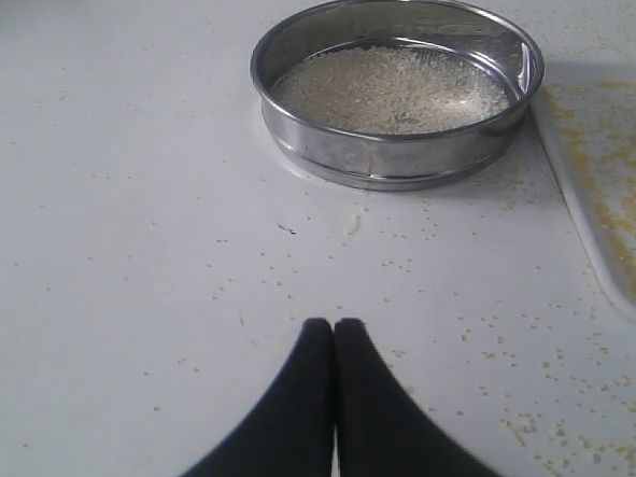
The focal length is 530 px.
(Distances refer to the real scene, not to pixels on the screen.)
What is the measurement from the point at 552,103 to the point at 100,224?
346 mm

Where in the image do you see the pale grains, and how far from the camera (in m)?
[396, 86], 0.428 m

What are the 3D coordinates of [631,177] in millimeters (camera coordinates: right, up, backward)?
(208, 41, -351)

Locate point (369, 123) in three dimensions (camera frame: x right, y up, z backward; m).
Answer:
(0.039, 0.087, -0.397)

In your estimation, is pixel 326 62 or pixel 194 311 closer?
pixel 194 311

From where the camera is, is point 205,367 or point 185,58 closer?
point 205,367

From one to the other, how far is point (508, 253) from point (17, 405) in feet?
0.880

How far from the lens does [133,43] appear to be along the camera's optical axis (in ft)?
1.697

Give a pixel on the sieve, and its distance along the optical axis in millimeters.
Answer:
[396, 160], 329 millimeters

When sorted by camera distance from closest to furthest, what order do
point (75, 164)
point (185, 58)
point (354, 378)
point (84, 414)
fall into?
1. point (354, 378)
2. point (84, 414)
3. point (75, 164)
4. point (185, 58)

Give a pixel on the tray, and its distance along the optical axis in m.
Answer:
(584,235), 0.314 m

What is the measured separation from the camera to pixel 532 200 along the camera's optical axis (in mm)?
344

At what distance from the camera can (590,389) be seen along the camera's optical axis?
252 millimetres

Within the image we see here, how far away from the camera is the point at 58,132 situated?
41.5 centimetres

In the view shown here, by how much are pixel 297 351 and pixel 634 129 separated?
384mm

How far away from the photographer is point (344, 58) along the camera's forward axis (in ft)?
1.503

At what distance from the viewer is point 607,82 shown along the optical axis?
434 millimetres

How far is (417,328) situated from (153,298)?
0.475 feet

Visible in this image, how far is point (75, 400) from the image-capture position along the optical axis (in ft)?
0.843

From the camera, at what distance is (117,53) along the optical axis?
50.4 centimetres
